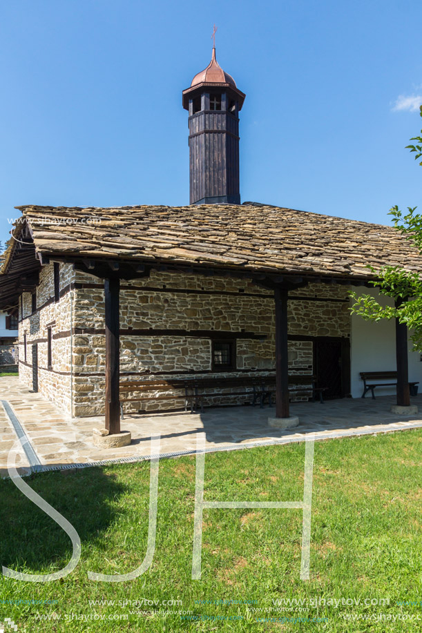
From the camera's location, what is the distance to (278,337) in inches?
283

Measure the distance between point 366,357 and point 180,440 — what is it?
21.8ft

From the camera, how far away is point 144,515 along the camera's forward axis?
3.52 metres

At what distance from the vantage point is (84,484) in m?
4.20

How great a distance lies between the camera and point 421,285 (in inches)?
122

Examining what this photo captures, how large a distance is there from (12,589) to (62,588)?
31cm

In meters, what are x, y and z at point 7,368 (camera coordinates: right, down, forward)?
(-11.79, 3.00, 23.80)

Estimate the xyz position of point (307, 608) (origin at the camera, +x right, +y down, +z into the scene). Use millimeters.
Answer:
(569, 1733, 2439)

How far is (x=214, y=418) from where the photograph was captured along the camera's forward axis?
7840 mm

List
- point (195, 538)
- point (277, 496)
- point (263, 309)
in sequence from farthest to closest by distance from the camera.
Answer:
point (263, 309)
point (277, 496)
point (195, 538)

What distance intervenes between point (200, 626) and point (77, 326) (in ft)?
20.8

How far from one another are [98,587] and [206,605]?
692mm

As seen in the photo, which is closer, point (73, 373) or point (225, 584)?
point (225, 584)

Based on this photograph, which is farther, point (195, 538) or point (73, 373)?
point (73, 373)

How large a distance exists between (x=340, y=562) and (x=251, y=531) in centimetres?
73

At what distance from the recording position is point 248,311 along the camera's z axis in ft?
31.4

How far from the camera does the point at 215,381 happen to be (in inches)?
353

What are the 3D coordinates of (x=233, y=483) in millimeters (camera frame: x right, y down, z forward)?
(230, 1737, 4273)

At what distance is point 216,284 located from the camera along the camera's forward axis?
9.21 meters

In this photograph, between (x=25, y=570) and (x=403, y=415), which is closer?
(x=25, y=570)

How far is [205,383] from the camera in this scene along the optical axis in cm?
886

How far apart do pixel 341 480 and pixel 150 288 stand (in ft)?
17.9

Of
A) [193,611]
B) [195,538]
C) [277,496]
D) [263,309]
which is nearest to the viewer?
[193,611]
